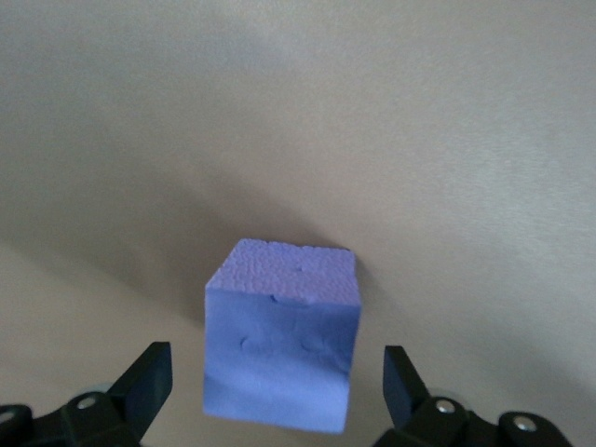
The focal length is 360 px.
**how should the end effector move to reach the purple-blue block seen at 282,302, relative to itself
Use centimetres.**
0.4 cm right / 4.0 cm up / 3.7 cm back

